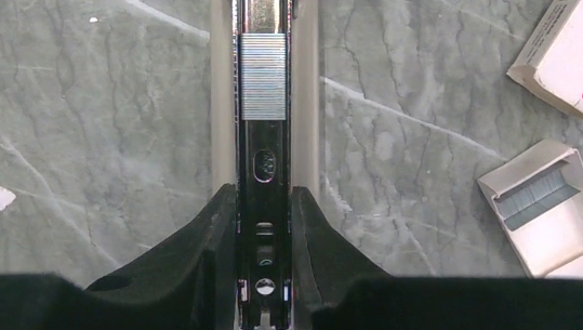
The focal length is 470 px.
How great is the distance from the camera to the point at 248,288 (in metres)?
0.135

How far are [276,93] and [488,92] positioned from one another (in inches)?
3.23

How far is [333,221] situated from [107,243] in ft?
0.266

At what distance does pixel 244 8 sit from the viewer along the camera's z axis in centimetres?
12.2

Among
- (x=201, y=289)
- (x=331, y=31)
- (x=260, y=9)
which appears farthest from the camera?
(x=331, y=31)

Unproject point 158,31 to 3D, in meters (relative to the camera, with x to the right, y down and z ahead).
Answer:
(-0.043, -0.043, 0.149)

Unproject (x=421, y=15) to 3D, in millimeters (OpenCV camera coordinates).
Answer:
(43, -50, 155)

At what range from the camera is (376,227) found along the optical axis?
6.86 inches

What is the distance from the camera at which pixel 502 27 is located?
158 millimetres

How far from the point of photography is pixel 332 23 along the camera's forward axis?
6.03 inches

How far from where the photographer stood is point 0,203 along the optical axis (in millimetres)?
160

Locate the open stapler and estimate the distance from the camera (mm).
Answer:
[263,165], 130 mm

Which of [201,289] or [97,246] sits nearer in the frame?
[201,289]

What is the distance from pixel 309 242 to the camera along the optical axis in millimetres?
97

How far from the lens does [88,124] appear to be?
0.155 meters

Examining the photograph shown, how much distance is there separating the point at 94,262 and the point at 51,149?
0.043 m

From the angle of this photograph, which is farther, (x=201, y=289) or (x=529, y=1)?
(x=529, y=1)

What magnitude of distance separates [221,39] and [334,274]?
0.321 feet
